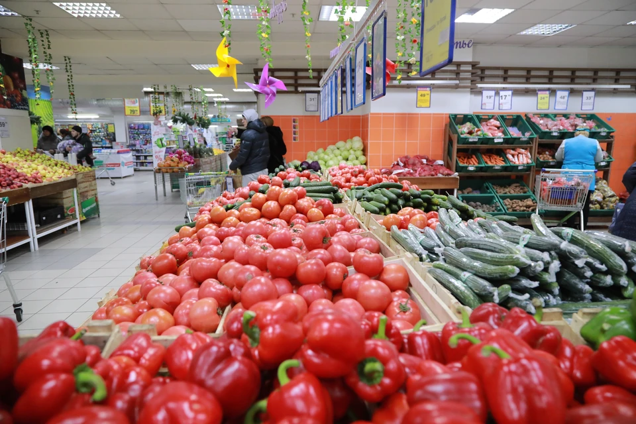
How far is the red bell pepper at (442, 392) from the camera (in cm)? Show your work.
Endpoints: (407, 394), (487, 407)
Physical size ≈ 17.1 cm
Apparent size = √((487 - 407)² + (407 - 394)²) = 81 px
Focal length ≈ 370 px
Distance = focal length × physical size / apparent size = 370 × 17.1 / 81 = 78.1 cm
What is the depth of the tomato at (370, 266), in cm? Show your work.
Endpoints: (353, 265), (383, 265)
Physical size ≈ 15.8 cm
Apparent size = 383 - 353 = 30 px
Distance = focal length × physical size / apparent size = 370 × 15.8 / 30 = 194.9 cm
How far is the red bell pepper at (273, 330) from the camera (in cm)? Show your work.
Endpoints: (257, 303), (279, 363)
Physical size ≈ 16.3 cm
Apparent size = √((279 - 257)² + (363 - 303)²) = 64 px
Distance = focal length × physical size / apparent size = 370 × 16.3 / 64 = 94.2 cm
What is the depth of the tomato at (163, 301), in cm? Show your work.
Endpoints: (148, 293), (180, 302)
Physical size ≈ 16.0 cm
Apparent size = √((180 - 148)² + (302 - 293)²) = 33 px
Distance = focal length × physical size / apparent size = 370 × 16.0 / 33 = 179.4 cm
